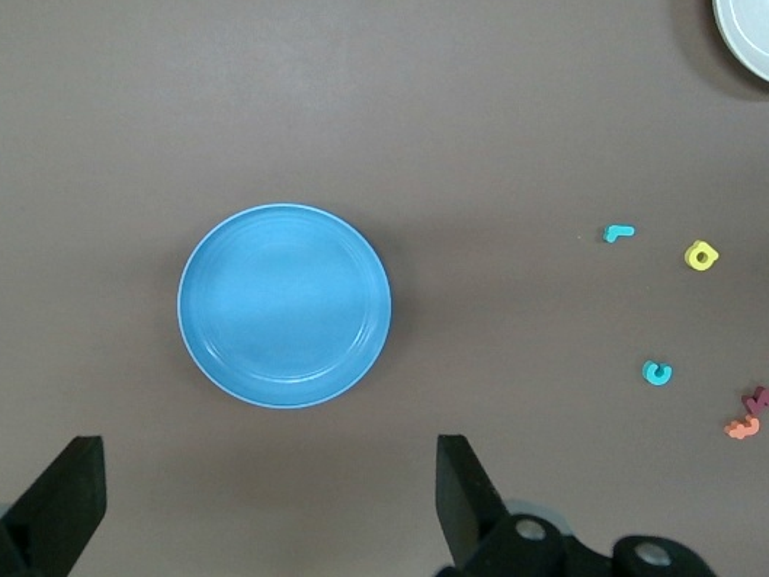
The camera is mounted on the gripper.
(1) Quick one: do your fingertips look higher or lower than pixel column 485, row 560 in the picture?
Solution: In the picture, the fingertips appear higher than pixel column 485, row 560.
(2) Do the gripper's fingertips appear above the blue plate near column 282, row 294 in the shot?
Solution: No.
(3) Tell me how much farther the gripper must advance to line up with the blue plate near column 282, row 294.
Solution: Something like 374 millimetres.
